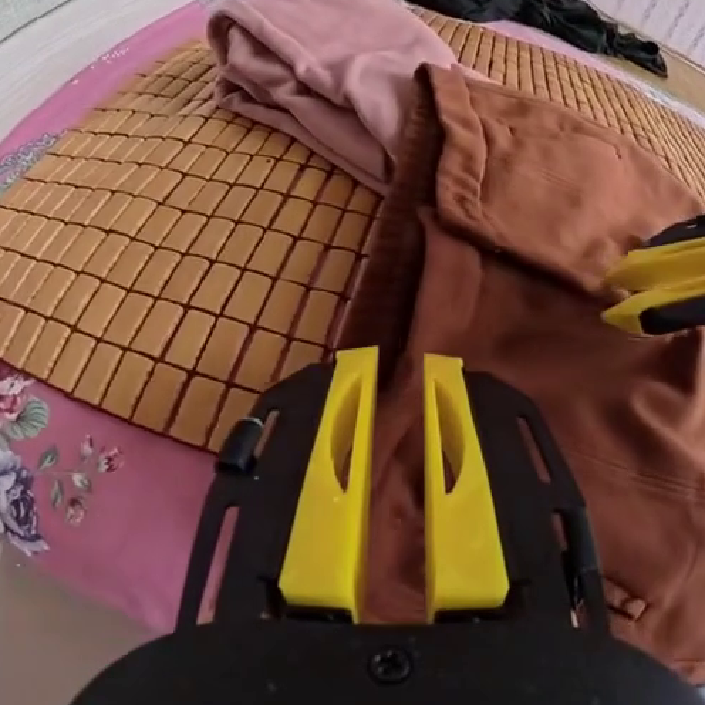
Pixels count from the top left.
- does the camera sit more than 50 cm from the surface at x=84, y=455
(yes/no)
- No
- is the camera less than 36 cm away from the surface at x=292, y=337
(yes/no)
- Yes
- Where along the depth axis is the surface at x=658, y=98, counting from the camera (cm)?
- In this image, the depth of the surface at x=658, y=98 is roughly 63.3 cm.
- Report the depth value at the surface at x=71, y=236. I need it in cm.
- Looking through the camera, the surface at x=71, y=236 is about 27.9 cm away.
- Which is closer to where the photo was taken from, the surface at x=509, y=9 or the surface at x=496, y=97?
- The nearer to the camera, of the surface at x=509, y=9 and the surface at x=496, y=97, is the surface at x=496, y=97.
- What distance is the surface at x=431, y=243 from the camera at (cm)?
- Relative to the camera, the surface at x=431, y=243 sits at a depth of 23.6 cm.
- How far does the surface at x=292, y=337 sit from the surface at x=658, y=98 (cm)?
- A straight line from the surface at x=658, y=98 to the surface at x=292, y=337 would be 100.9 cm long.
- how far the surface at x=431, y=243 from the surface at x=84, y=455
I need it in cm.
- The real-world distance between the surface at x=431, y=243 and the surface at x=84, y=455 is approximately 25.1 cm.
